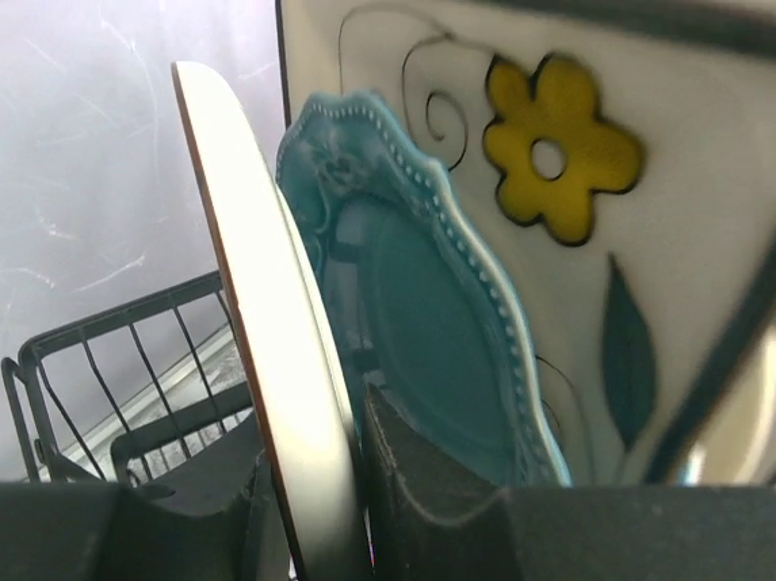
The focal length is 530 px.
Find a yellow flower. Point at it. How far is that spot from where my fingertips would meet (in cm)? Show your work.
Where the fingertips would meet: at (327, 394), depth ≈ 14.9 cm
Yellow flower: at (557, 152), depth ≈ 13.2 cm
Ahead = object depth - fingertip depth = 13.2 - 14.9 = -1.7 cm
Right of the fingertips ≈ 5.8 cm
Down from the fingertips ≈ -6.2 cm
Total distance = √(ahead² + right² + down²) = √((-1.7)² + 5.8² + (-6.2)²) = 8.7 cm
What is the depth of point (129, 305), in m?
0.268
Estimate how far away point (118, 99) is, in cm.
30.7
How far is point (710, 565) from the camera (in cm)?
3.0
